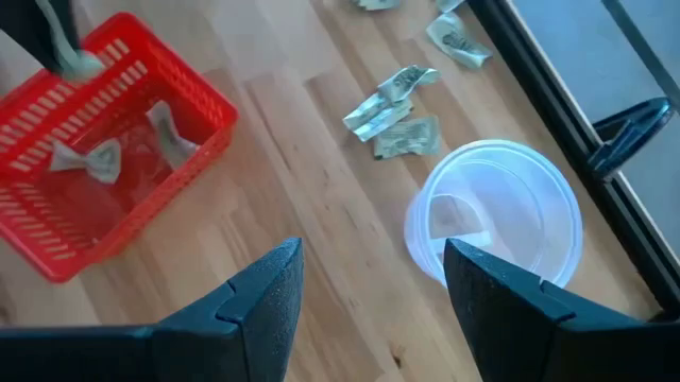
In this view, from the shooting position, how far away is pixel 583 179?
31.9cm

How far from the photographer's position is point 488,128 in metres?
0.320

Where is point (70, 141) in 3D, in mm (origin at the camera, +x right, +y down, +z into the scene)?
(-215, -39, 266)

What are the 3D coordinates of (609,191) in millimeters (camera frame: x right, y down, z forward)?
(231, 0, 302)

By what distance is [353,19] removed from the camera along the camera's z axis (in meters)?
0.322

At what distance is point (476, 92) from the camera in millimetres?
325

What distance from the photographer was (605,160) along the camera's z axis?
0.975 ft

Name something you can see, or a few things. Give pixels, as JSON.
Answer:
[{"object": "clear plastic cup", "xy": [494, 216]}]

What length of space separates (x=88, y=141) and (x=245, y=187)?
0.417 ft

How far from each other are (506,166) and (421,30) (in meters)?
0.169

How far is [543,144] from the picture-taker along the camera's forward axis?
0.324 m

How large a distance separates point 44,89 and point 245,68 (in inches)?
5.57

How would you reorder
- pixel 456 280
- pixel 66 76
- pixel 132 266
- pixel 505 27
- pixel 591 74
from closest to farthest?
pixel 456 280 → pixel 66 76 → pixel 132 266 → pixel 505 27 → pixel 591 74

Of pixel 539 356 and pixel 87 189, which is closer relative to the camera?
pixel 539 356

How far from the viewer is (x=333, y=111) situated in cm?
30.5

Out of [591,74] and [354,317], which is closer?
[354,317]

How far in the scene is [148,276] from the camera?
10.38 inches

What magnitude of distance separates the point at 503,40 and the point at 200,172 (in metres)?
0.300
